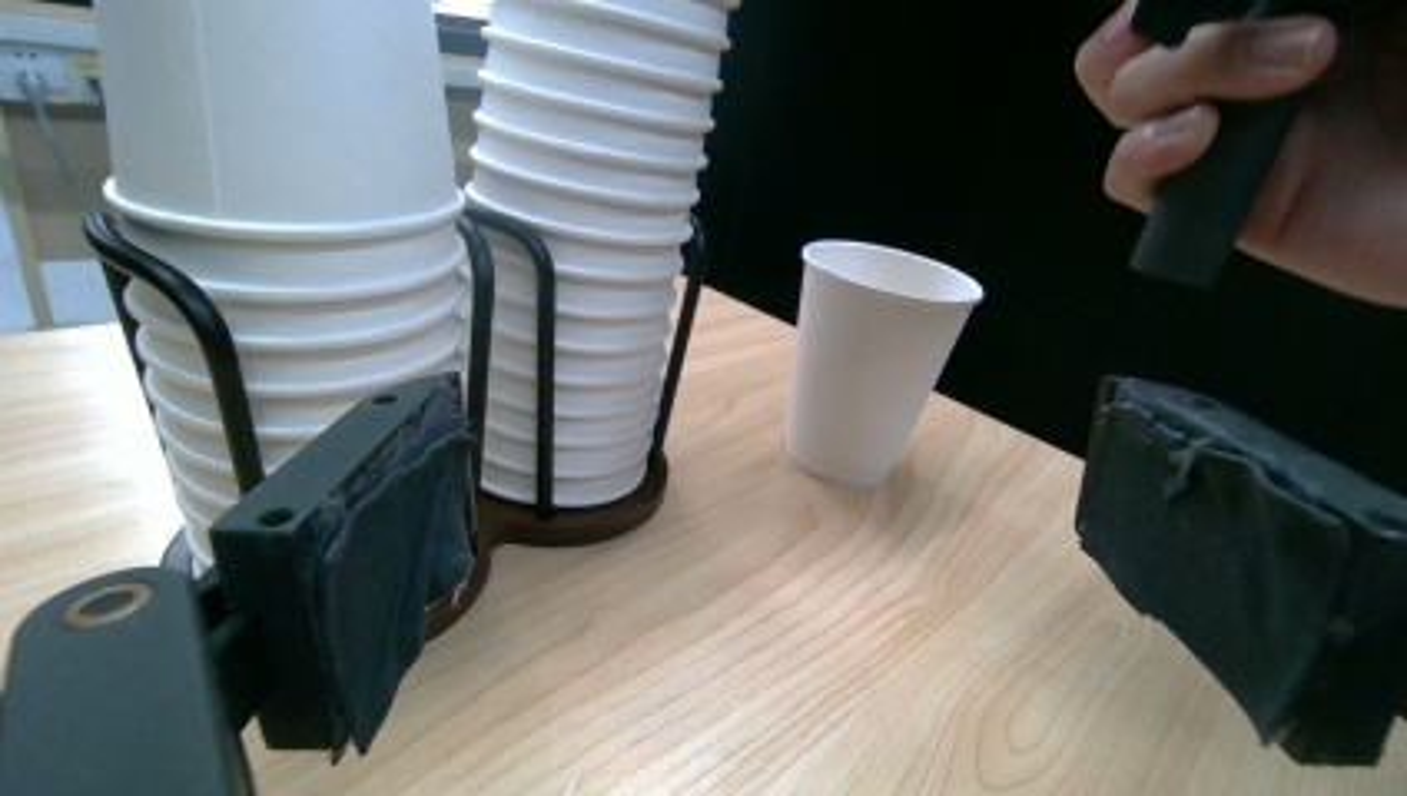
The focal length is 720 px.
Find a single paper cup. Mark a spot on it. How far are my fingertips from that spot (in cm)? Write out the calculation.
Where the fingertips would meet: pixel (764, 445), depth ≈ 11.4 cm
Single paper cup: pixel (877, 383), depth ≈ 34.2 cm
Ahead = object depth - fingertip depth = 34.2 - 11.4 = 22.8 cm
Right of the fingertips ≈ 7.3 cm
Down from the fingertips ≈ -1.4 cm
Straight-line distance = √(ahead² + right² + down²) = √(22.8² + 7.3² + (-1.4)²) = 24.0 cm
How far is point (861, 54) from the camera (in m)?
1.226
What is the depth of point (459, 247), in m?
0.213
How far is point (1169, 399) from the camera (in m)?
0.087
